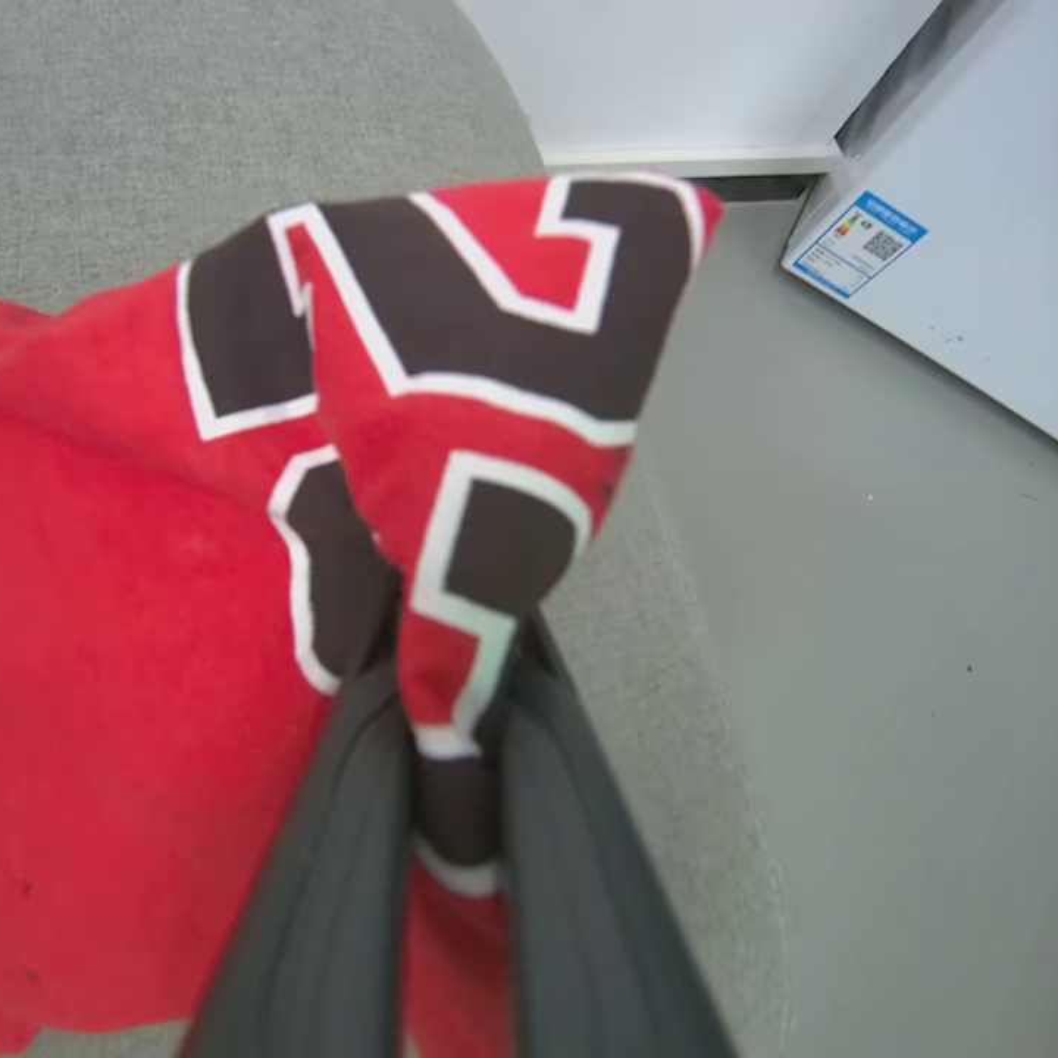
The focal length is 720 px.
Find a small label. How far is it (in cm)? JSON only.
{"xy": [870, 237], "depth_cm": 70.1}
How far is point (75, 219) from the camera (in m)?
0.224
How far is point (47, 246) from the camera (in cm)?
21.8
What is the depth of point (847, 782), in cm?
63.5
